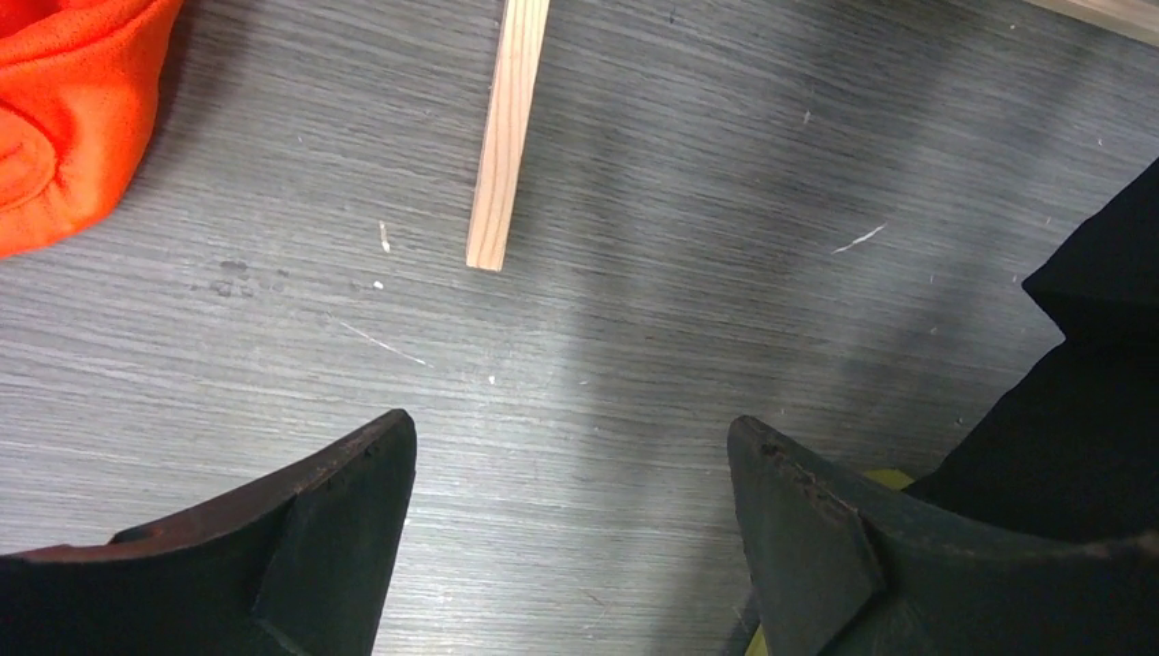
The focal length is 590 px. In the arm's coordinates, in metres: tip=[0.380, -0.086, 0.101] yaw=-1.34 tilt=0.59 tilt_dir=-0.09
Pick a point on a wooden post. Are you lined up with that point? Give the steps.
Wooden post: pixel (505, 112)
Spot straight below the gripper: (528, 312)
Gap right in the picture ≈ -0.007 m
Gap up in the picture ≈ 0.072 m
Picture right, in the arm's axes = (cos(yaw), sin(yaw)) = (cos(-1.34), sin(-1.34)) = (0.229, -0.973)
Picture up, in the arm's axes = (-sin(yaw), cos(yaw)) = (0.973, 0.229)
Move = gap right * picture right + gap up * picture up = -0.007 * (0.229, -0.973) + 0.072 * (0.973, 0.229) = (0.068, 0.023) m
Goal = tip + move = (0.380, -0.086) + (0.068, 0.023) = (0.448, -0.063) m
Distance to move = sqrt(0.068^2 + 0.023^2) = 0.072 m
Lined up (within 0.02 m)? 0.072 >= 0.02, so no
